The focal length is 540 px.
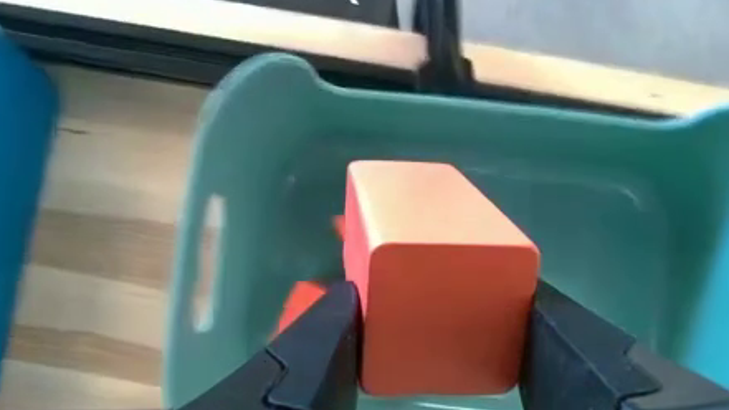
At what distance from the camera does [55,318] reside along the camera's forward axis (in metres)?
0.26

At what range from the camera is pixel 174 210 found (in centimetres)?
26.0

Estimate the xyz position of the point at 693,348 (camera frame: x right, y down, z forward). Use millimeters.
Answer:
(143, 62, 227)

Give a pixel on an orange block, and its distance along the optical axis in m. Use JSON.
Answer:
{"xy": [433, 283], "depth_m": 0.091}

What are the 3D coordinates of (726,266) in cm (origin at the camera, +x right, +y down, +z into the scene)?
(14.6, 2.5, 21.1)

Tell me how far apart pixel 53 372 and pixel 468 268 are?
0.791ft

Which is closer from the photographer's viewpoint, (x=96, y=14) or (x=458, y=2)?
(x=458, y=2)

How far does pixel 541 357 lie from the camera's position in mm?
82

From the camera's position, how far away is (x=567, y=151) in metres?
0.24

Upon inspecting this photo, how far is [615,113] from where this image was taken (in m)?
0.26

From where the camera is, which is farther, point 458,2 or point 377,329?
point 458,2

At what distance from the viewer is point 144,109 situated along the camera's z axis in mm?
264

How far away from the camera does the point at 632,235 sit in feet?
0.82

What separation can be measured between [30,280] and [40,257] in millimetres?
12

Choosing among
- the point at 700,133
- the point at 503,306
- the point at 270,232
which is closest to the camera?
the point at 503,306

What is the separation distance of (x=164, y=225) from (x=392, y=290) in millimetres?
196

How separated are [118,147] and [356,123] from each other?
0.392ft

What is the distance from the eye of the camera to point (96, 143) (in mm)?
263
